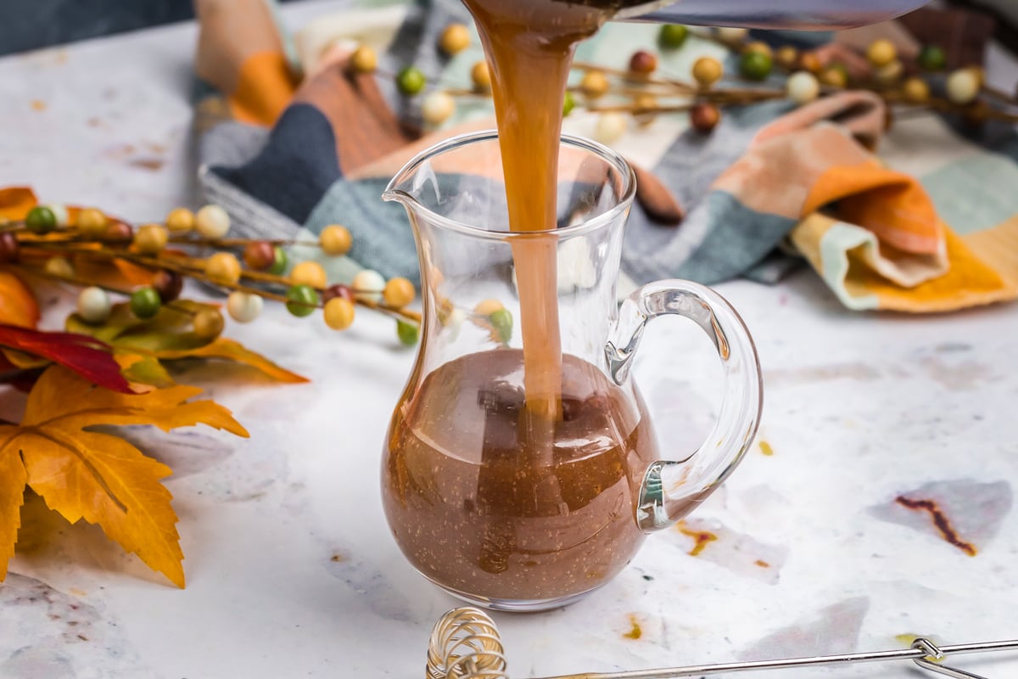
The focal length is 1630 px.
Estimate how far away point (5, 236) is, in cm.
60.6
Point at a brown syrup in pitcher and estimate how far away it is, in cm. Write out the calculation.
Pixel: (503, 484)
Opposite edges: (383, 471), (637, 485)
Size in the image = sqrt((637 - 383)**2 + (485 - 471)**2) = 254 px
True size ~ 7.2 cm
Depth = focal length * true size / size in the image = 1630 * 7.2 / 254 = 46.2 cm
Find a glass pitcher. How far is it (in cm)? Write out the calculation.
Pixel: (475, 407)
Opposite edges: (495, 134), (553, 607)
Size in the image = sqrt((553 - 495)**2 + (607 - 134)**2) = 477 px
True size ~ 13.5 cm
Depth = focal length * true size / size in the image = 1630 * 13.5 / 477 = 46.1 cm
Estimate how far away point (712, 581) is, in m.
0.50
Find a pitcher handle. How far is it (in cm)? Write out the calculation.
Pixel: (735, 406)
Opposite edges: (688, 282), (696, 504)
Size in the image = sqrt((696 - 688)**2 + (504 - 282)**2) = 222 px
True size ~ 6.3 cm
Depth = focal length * true size / size in the image = 1630 * 6.3 / 222 = 46.3 cm
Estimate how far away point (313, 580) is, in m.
0.50
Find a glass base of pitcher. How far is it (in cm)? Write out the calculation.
Pixel: (516, 602)
Opposite edges: (428, 580), (600, 587)
Size in the image = sqrt((600 - 428)**2 + (587 - 580)**2) = 172 px
True size ~ 5.0 cm
Depth = focal length * true size / size in the image = 1630 * 5.0 / 172 = 47.4 cm
